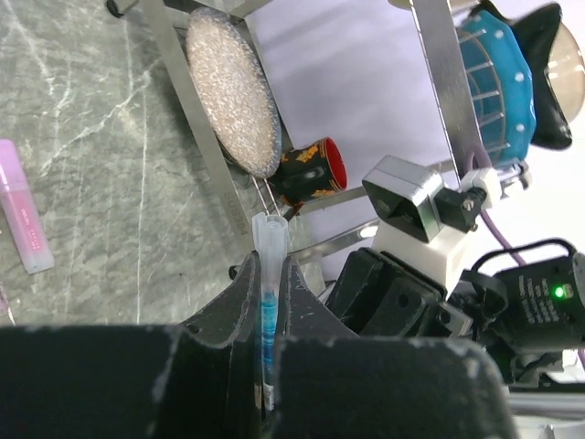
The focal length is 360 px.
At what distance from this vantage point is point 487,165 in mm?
378

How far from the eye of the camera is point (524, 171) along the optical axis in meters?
0.43

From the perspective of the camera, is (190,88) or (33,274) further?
(190,88)

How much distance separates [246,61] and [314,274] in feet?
1.50

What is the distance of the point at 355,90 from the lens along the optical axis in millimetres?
776

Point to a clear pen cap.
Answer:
(270, 240)

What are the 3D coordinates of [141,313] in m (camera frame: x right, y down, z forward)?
(-0.169, 0.103, 0.401)

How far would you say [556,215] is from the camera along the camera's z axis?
67.2 cm

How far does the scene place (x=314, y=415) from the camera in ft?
0.10

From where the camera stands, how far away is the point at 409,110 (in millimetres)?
738

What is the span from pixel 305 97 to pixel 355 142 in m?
0.16

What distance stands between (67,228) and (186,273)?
161 millimetres

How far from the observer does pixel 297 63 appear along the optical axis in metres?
0.82

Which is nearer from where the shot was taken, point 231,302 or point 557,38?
point 231,302

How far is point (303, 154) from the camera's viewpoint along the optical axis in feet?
2.11

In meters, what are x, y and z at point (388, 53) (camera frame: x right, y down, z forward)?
(0.202, -0.348, 0.734)

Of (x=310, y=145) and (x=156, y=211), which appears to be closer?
(x=156, y=211)

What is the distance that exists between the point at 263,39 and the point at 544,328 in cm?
82.9
